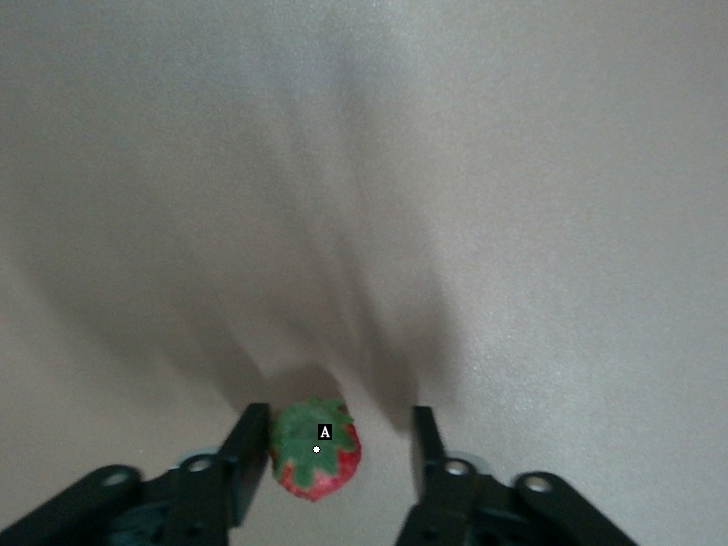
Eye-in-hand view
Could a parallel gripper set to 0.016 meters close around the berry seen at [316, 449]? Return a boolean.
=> False
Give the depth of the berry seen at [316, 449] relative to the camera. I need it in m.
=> 0.138 meters.
